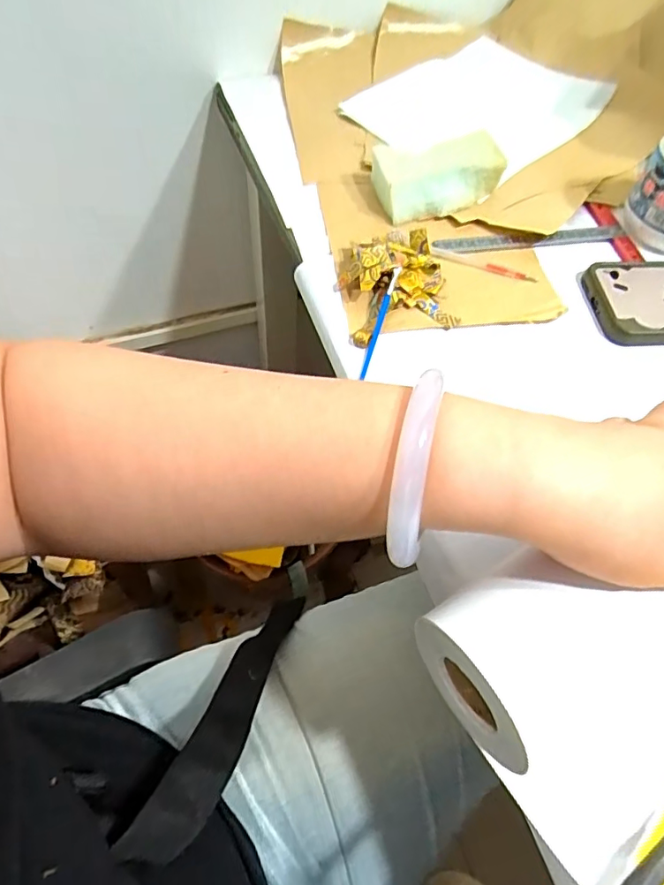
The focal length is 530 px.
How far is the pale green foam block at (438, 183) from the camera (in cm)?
45.1
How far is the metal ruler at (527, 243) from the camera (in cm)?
44.4
